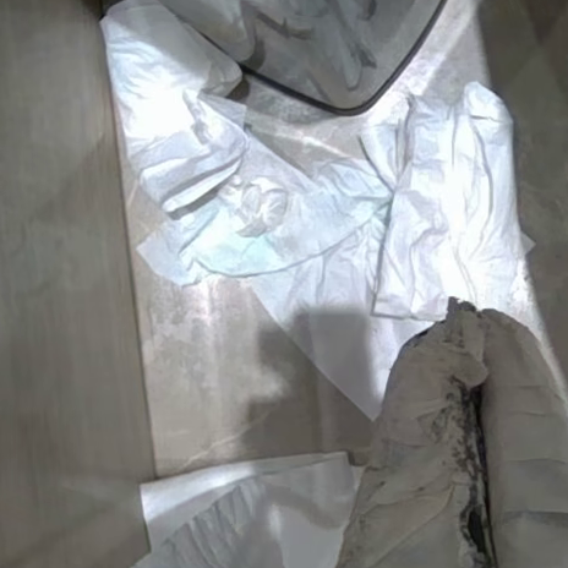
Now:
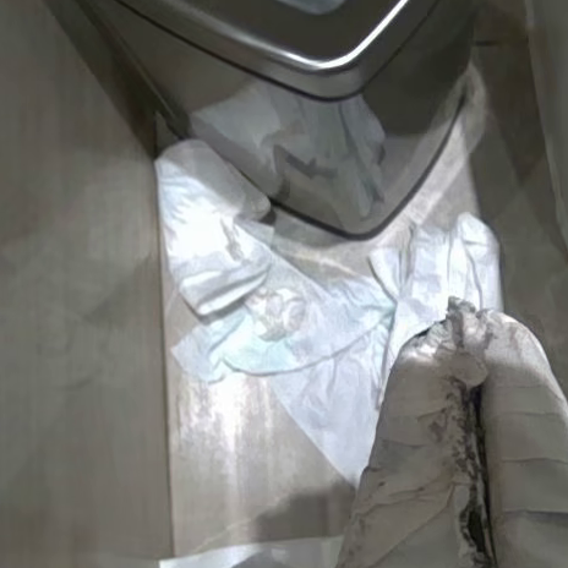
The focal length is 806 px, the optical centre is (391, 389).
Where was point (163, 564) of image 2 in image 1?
[144, 489]
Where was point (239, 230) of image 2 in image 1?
[205, 108]
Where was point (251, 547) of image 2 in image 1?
[239, 467]
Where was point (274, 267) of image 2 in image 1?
[249, 152]
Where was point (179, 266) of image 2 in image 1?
[138, 152]
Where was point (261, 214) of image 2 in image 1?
[231, 86]
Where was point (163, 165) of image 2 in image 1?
[110, 27]
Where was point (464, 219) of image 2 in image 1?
[472, 90]
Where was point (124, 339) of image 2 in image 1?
[77, 247]
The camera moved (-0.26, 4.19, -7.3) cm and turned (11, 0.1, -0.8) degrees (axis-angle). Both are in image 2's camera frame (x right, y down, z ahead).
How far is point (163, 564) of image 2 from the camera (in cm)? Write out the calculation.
Match in image 1: (144, 489)
Lens distortion: small
With the camera's turn undone = (144, 489) rotated by (-11, -0.1, 0.8) degrees = (129, 648)
Disparity in y = 648 - 564 = 84 px
Pixels from centre = 648 - 389 = 259 px
Depth = (focal length * move down - pixels from centre * move ahead) / disparity = (806 * 4.19 - 259 * (-7.3)) / 84 = (3377.14 - (-1890.7)) / 84 = 5267.84 / 84 = 62.7 cm
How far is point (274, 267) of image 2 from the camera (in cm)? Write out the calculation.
Match in image 1: (249, 152)
Lens distortion: small
With the camera's turn undone = (249, 152) rotated by (-11, -0.1, 0.8) degrees = (255, 311)
Disparity in y = 311 - 267 = 44 px
Pixels from centre = 311 - 389 = -78 px
Depth = (focal length * move down - pixels from centre * move ahead) / disparity = (806 * 4.19 - (-78) * (-7.3)) / 44 = (3377.14 - 569.4) / 44 = 2807.74 / 44 = 63.8 cm
